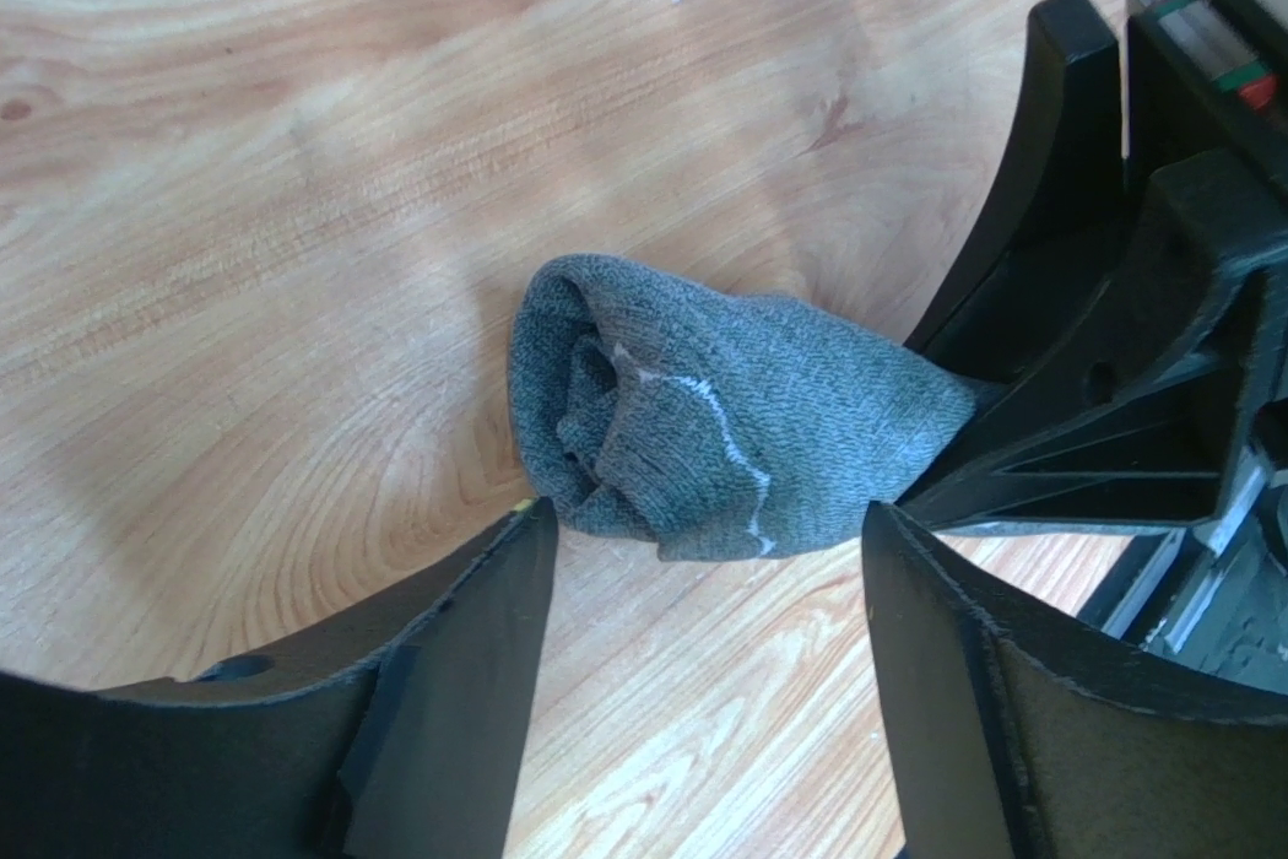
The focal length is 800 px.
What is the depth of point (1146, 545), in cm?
33.8
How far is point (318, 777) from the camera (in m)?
0.06
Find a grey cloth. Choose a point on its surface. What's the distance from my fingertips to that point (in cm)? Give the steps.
Where the fingertips would meet: pixel (708, 526), depth ~ 14.9 cm
Grey cloth: pixel (726, 415), depth ~ 15.3 cm
Ahead = object depth - fingertip depth = 15.3 - 14.9 = 0.4 cm
Right of the fingertips ~ 0.3 cm
Down from the fingertips ~ -2.1 cm
Total distance = sqrt(ahead**2 + right**2 + down**2) = sqrt(0.4**2 + 0.3**2 + (-2.1)**2) = 2.2 cm
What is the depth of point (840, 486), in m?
0.17
